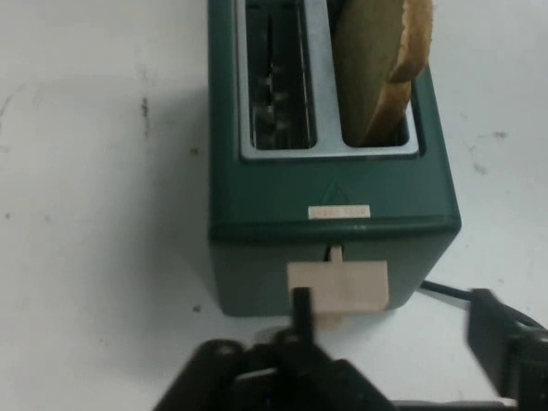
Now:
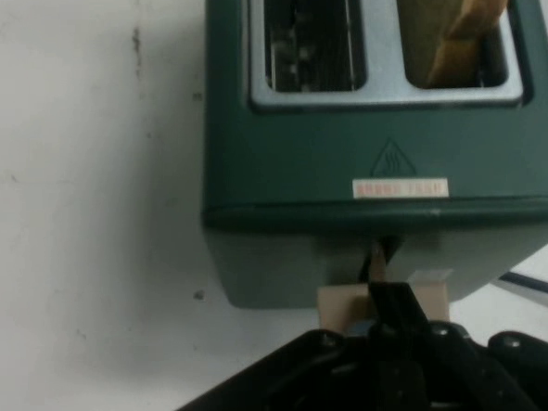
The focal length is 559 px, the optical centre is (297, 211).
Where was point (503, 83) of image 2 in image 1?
[405, 143]
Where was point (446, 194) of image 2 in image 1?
[368, 215]
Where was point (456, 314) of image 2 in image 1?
[400, 318]
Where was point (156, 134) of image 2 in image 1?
[161, 182]
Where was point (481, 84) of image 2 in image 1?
[392, 144]
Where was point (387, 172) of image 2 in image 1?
[330, 201]
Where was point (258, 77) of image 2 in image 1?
[245, 139]
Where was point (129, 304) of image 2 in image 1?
[140, 315]
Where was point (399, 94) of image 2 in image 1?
[338, 150]
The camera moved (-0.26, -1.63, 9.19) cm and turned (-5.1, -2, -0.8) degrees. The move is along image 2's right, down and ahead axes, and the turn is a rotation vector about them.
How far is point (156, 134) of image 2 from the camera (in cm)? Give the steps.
Match in image 1: (161, 182)
Lens distortion: small
Corrected for the turn = (161, 182) rotated by (5.1, 2, 0.8) degrees = (181, 130)
Shift in x = 181 - 156 = 25 px
Pixels from centre = 181 - 297 = -116 px
Depth = (focal length * move right - pixels from centre * move ahead) / shift = (559 * (-0.26) - (-116) * 9.19) / 25 = (-145.34 - (-1066.04)) / 25 = 920.7 / 25 = 36.8 cm
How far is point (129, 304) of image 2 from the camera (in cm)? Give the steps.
Match in image 1: (140, 315)
Lens distortion: small
Corrected for the turn = (140, 315) rotated by (5.1, 2, 0.8) degrees = (162, 262)
Shift in y = 262 - 304 = -42 px
Pixels from centre = 262 - 211 = 51 px
Depth = (focal length * move down - pixels from centre * move ahead) / shift = (559 * (-1.63) - 51 * 9.19) / (-42) = (-911.17 - 468.69) / (-42) = -1379.86 / (-42) = 32.9 cm
